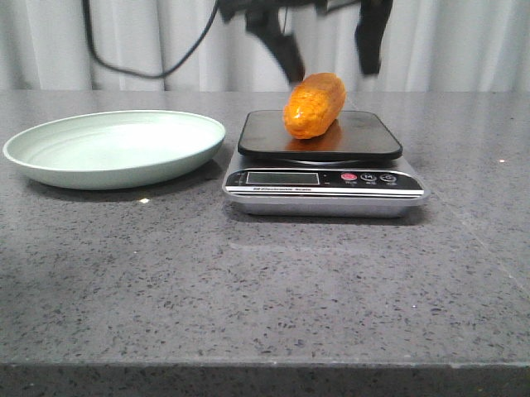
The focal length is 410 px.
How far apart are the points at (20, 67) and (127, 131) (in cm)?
49.2
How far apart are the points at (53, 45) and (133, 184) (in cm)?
56.4
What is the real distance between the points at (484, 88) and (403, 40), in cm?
17.6
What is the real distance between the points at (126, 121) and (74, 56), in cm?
36.3
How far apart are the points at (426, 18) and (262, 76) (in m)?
0.302
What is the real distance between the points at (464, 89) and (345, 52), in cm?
26.8
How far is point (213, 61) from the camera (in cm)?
74.3
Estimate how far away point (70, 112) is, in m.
0.782
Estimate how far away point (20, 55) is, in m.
0.802
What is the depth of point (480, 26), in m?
0.767
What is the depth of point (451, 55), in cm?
80.3
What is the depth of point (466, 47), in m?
0.792
